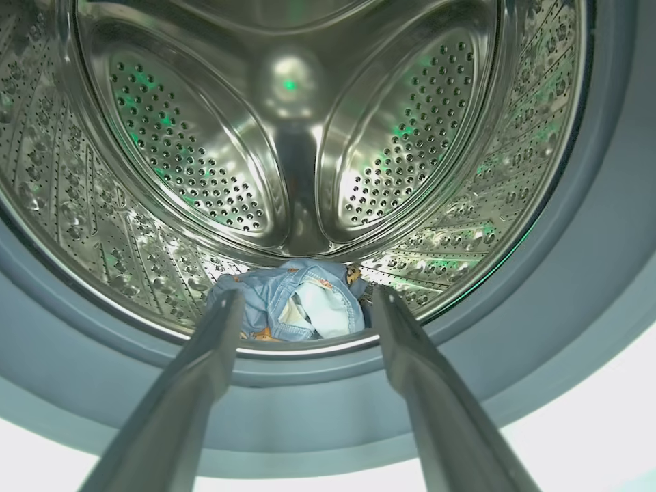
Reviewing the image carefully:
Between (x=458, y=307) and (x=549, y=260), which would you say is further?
(x=458, y=307)

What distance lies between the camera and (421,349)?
0.266 ft

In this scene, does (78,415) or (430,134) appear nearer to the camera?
(78,415)

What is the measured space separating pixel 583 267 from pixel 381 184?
0.993 feet

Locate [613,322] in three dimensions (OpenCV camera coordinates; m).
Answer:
(0.113, 0.030, 0.133)

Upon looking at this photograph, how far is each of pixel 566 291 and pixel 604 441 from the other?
0.098m

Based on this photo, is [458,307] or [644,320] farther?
[458,307]

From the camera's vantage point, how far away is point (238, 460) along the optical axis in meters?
0.174

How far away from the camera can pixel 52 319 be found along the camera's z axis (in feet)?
0.551

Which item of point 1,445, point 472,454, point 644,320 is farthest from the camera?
point 1,445

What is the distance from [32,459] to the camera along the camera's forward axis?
16.5 centimetres

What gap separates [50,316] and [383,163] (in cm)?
35.8

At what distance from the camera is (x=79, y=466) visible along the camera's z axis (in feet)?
0.556

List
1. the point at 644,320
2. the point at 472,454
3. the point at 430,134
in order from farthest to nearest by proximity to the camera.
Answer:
the point at 430,134 → the point at 644,320 → the point at 472,454

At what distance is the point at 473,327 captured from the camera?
189 mm

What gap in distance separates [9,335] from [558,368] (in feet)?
0.799

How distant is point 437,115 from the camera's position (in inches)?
15.32

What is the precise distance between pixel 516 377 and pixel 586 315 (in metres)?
0.042

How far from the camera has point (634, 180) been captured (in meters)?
0.126

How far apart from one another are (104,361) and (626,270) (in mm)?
246

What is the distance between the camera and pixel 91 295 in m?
0.195

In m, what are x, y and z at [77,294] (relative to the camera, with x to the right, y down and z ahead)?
(-0.145, 0.028, 0.187)

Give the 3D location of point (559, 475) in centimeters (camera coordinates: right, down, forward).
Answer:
(13.2, 13.1, 19.1)
